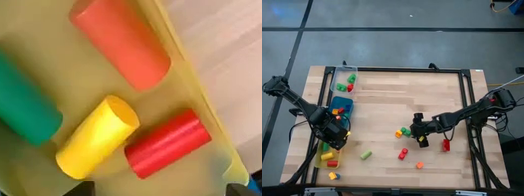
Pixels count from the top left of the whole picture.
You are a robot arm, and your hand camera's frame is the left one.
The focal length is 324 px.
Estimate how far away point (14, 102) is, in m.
0.190
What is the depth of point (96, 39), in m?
0.178
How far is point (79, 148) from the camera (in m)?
0.219
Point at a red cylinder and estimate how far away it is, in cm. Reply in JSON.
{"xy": [167, 143], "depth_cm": 23.2}
